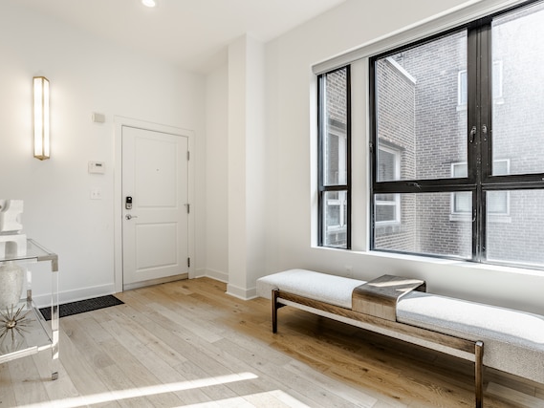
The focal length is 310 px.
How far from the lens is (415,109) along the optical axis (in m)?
2.60

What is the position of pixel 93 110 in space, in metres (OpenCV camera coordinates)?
(-1.99, -1.04, 3.40)

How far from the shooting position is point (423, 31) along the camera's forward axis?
243 cm

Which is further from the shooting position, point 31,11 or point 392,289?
point 31,11

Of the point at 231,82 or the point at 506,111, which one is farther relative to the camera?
the point at 231,82

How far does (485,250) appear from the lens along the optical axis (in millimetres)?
2224

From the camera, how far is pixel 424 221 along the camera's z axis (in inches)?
99.8

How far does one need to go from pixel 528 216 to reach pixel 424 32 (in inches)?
61.3

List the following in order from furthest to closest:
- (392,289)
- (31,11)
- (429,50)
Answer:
(31,11), (429,50), (392,289)

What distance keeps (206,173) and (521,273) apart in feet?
11.9

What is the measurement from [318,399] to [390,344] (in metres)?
0.90

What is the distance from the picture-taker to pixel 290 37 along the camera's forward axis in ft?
11.0

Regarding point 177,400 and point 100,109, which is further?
point 100,109

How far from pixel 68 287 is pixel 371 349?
10.0 ft

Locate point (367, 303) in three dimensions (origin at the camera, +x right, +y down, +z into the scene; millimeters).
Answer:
(635, 662, 2048)

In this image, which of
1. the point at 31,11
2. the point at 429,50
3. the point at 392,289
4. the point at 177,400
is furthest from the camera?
the point at 31,11

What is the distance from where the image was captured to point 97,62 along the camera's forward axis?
3.43 metres

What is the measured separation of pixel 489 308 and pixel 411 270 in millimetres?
606

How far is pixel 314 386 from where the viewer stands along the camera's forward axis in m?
1.80

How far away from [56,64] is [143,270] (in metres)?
2.45

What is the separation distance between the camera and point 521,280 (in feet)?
6.41

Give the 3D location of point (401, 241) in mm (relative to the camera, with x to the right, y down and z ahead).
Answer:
(1121, 325, 2679)

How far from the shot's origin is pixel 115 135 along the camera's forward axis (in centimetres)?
355
